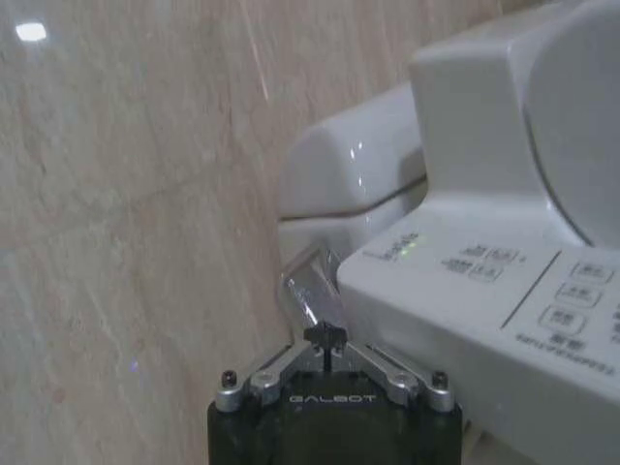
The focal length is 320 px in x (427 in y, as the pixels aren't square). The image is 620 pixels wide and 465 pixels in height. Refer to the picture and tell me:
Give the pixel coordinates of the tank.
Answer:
(339, 184)

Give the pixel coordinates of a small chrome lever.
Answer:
(310, 285)

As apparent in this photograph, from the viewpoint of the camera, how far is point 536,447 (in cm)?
11.2
